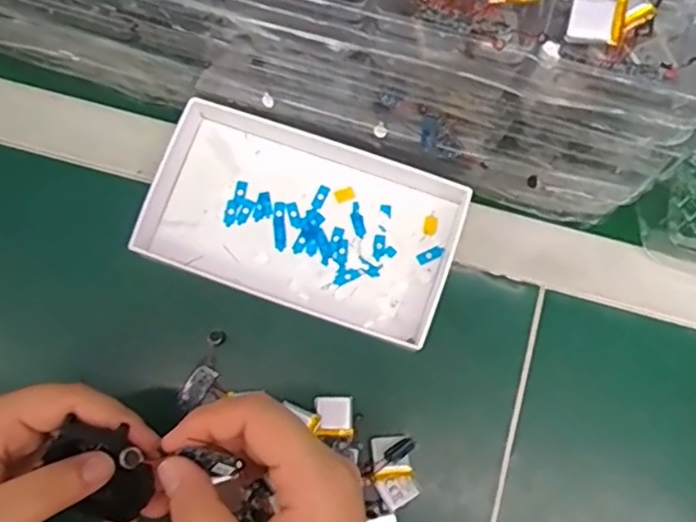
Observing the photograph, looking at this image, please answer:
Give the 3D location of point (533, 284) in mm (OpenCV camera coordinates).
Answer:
(112, 14, 393)

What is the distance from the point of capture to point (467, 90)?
0.307 metres

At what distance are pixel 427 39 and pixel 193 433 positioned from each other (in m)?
0.195

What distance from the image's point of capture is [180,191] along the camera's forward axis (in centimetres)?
39.8

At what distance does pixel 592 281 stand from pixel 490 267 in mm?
61

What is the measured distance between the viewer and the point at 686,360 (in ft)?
1.260

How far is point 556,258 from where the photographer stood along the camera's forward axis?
395 millimetres

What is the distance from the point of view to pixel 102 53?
37.9 centimetres

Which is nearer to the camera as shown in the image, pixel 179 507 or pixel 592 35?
pixel 179 507

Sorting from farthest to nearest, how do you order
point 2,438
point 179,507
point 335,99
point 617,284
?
point 617,284 → point 335,99 → point 2,438 → point 179,507

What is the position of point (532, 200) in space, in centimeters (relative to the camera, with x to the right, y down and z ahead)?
(11.1, -3.6, 39.1)

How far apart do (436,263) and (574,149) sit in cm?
10.3

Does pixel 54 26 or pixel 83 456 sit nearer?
pixel 83 456

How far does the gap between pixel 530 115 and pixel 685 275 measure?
0.163 m

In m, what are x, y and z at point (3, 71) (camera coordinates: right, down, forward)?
(-0.223, -0.123, 0.424)

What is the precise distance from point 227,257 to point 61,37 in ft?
0.519

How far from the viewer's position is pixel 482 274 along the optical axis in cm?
39.3

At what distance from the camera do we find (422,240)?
0.395 metres

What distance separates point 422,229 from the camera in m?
0.396

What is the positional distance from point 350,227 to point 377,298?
4.6cm

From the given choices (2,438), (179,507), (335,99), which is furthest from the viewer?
(335,99)

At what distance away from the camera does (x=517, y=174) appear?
370 mm

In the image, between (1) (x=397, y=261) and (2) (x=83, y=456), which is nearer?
(2) (x=83, y=456)
